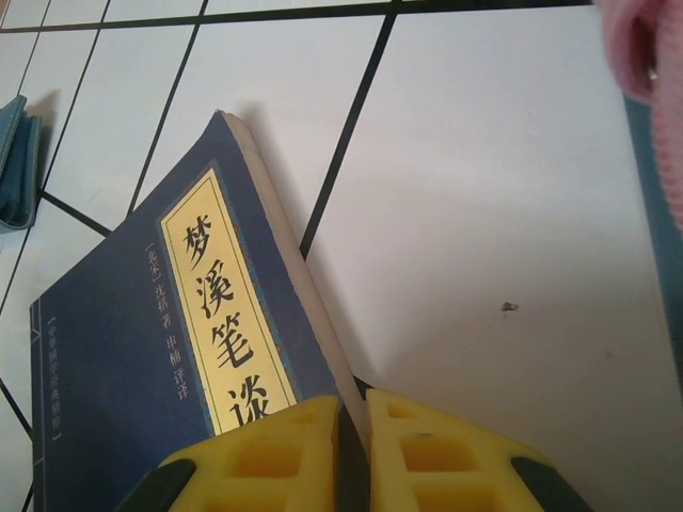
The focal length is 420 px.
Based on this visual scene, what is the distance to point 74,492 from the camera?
0.498ft

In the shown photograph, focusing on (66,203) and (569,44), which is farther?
(66,203)

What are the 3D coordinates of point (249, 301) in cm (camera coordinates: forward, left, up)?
(11.5, 2.5, -1.1)

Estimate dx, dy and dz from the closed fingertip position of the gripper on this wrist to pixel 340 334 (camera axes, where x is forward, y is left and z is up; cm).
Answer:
(1.5, 0.2, 1.5)

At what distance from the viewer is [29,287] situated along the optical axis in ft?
0.729

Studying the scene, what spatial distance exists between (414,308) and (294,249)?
0.039 m

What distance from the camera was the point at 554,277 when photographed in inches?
3.25

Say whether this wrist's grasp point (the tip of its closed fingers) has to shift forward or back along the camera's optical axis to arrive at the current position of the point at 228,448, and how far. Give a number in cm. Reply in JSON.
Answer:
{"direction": "back", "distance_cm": 2.5}

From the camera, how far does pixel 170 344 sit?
0.132m

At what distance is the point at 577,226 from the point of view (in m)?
0.082

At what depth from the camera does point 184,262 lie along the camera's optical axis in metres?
0.135

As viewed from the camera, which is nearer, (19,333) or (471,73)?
(471,73)

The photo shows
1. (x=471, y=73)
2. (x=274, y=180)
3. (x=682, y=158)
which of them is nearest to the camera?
(x=682, y=158)

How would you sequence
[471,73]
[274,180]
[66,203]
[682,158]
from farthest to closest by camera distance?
[66,203], [274,180], [471,73], [682,158]

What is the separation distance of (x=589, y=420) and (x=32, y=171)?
0.280 m

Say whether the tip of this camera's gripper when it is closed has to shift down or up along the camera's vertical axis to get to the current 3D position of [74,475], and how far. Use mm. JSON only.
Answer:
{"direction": "down", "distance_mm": 45}

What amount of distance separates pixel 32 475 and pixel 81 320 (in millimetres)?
67

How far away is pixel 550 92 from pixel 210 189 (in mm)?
98

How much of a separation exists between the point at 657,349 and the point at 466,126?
6.0 centimetres

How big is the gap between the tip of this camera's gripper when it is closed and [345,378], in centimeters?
0.9

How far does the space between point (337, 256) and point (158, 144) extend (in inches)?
4.28

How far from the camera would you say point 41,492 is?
165 mm

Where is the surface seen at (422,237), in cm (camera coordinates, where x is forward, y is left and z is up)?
(10.0, -1.9, 0.6)

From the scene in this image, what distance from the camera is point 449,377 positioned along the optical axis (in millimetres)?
91

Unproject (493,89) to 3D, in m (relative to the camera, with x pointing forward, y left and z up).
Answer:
(0.097, -0.035, 0.040)

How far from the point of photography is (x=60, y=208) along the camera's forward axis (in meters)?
0.219
